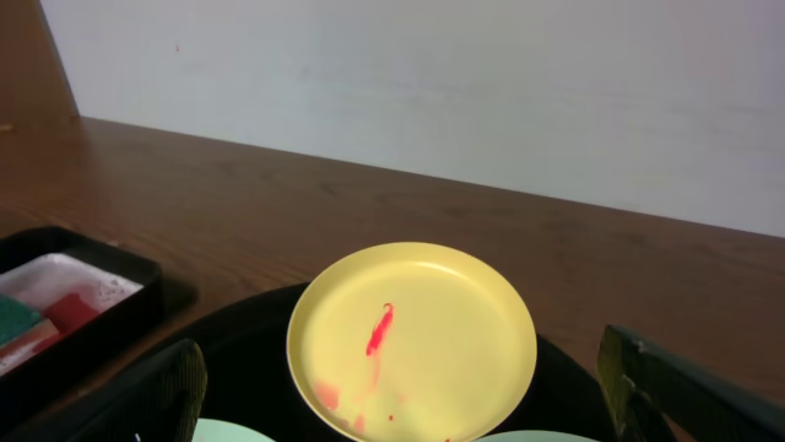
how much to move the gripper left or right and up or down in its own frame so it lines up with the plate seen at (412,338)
Right 1.8 cm and down 14.4 cm.

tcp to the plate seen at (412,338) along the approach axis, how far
17.5 cm.

